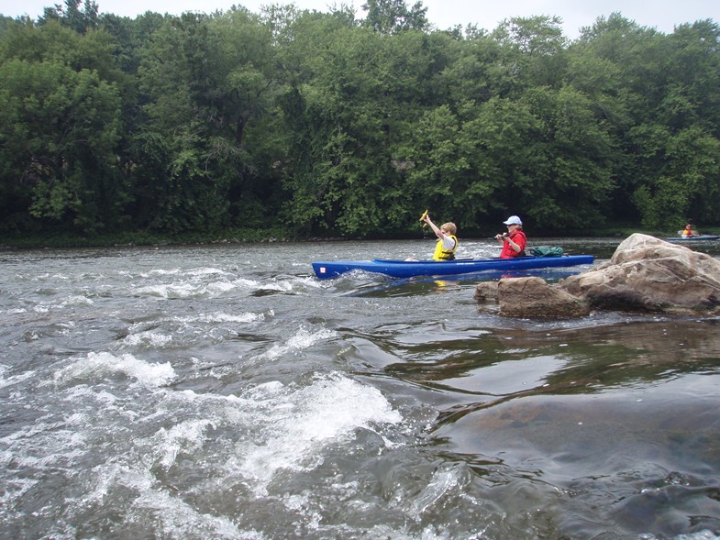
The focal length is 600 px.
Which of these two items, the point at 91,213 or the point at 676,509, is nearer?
the point at 676,509

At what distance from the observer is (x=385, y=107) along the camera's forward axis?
32.2m

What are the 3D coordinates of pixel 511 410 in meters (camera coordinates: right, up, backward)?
(0.92, -0.86, -3.68)

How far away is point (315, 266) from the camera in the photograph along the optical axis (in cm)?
1163

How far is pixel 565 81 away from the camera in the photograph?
34.3m

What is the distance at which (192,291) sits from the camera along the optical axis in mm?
10234

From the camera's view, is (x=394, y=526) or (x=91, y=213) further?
(x=91, y=213)

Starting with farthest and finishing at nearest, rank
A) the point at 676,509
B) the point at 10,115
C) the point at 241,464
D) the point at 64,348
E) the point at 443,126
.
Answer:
the point at 443,126 → the point at 10,115 → the point at 64,348 → the point at 241,464 → the point at 676,509

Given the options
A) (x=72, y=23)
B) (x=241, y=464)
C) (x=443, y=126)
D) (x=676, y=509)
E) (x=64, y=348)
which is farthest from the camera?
(x=72, y=23)

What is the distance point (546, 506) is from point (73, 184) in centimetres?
2716

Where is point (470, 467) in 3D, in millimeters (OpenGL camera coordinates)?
(574, -1020, -3127)

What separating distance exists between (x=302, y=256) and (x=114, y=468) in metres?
15.8

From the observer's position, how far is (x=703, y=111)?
36.0 metres

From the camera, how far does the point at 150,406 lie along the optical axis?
4285mm

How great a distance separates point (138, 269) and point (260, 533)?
41.8 ft

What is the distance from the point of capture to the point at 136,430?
384cm

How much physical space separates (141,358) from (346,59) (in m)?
28.7

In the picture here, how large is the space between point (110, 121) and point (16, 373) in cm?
2462

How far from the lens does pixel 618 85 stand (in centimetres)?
3678

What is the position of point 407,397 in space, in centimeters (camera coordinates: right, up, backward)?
(34, -90, -425)

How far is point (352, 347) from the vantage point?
5.74 meters

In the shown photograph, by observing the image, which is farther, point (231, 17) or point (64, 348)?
point (231, 17)

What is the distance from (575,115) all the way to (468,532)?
105 ft
